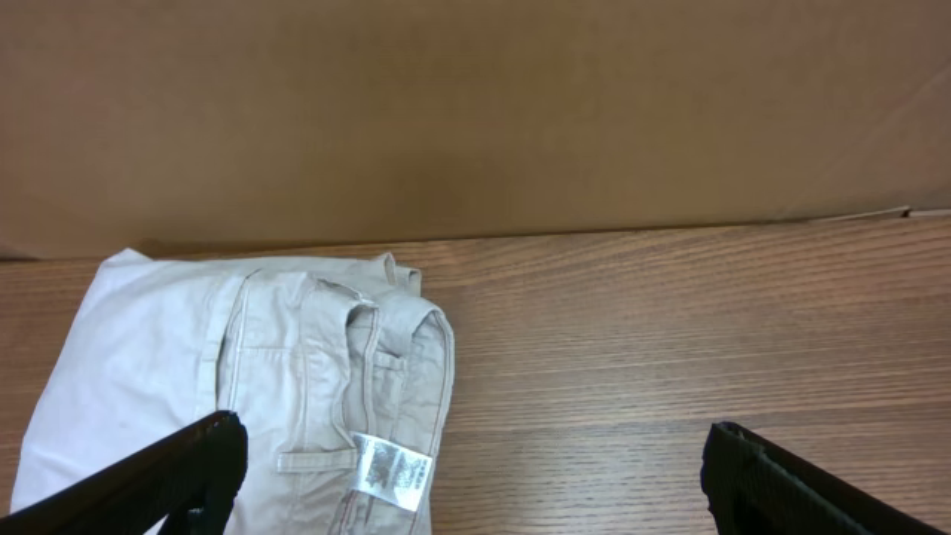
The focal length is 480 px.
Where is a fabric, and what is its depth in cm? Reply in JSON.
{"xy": [302, 342], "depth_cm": 33.0}
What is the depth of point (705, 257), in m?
0.424
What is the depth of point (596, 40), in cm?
25.0
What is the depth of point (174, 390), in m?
0.321
